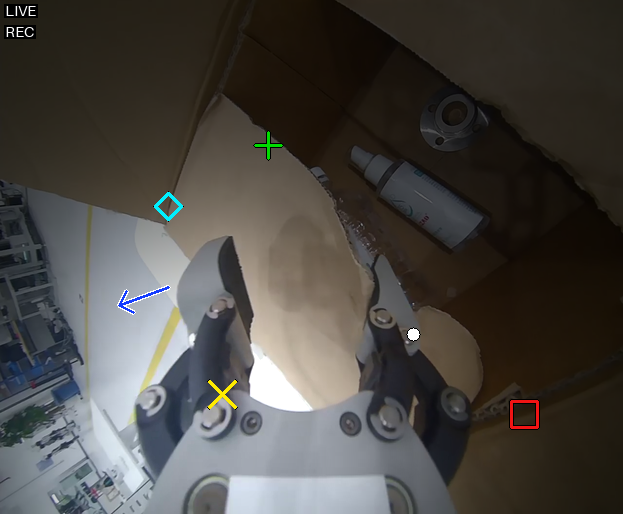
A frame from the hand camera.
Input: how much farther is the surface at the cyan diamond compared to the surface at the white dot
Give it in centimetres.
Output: Depth difference is 11.4 cm.
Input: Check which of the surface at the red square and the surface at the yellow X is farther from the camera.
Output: It's the surface at the red square.
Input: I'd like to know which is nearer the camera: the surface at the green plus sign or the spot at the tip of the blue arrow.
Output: Going with the surface at the green plus sign.
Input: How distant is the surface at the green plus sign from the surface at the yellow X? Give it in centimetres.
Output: Close to 11.9 cm.
